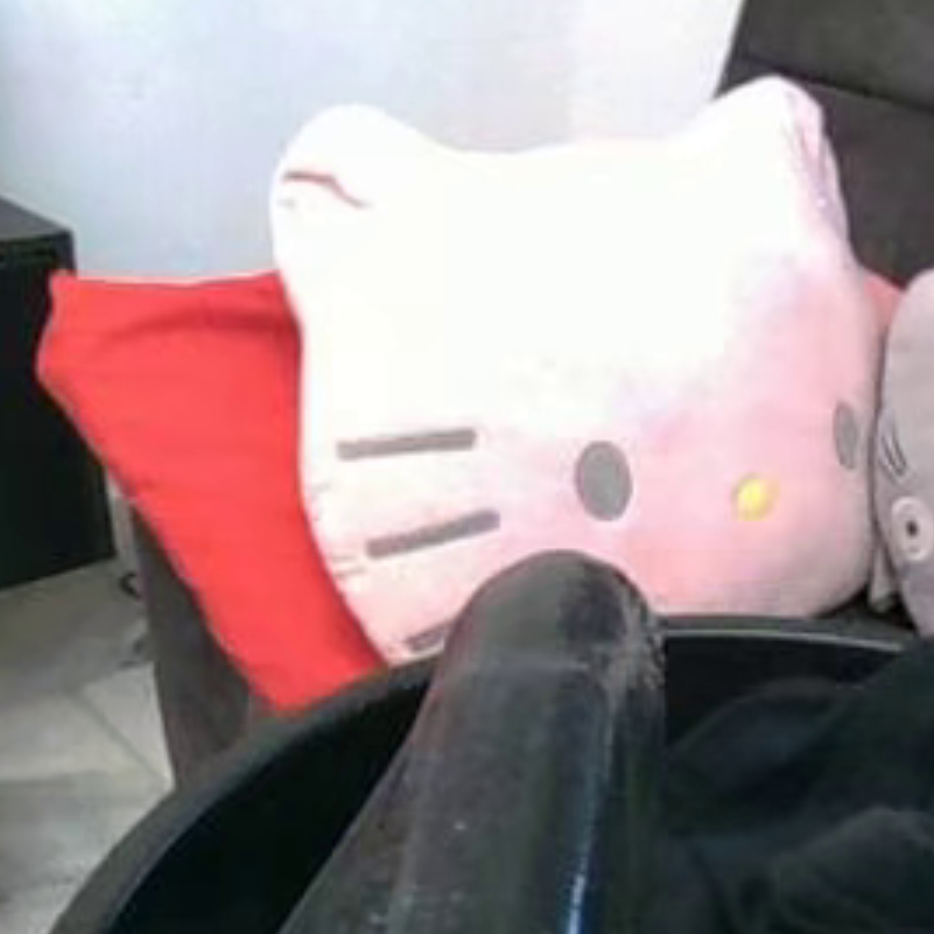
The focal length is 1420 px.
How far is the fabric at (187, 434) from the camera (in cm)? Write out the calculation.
Physical size ≈ 24.6 cm
Edges: (152, 285), (246, 677)
Size in the image = √((246 - 152)² + (677 - 285)²) = 403 px
Distance from the camera = focal length × physical size / size in the image = 1420 × 24.6 / 403 = 86.7 cm
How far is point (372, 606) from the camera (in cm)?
74.1
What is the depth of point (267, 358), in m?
0.846
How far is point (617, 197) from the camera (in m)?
0.791
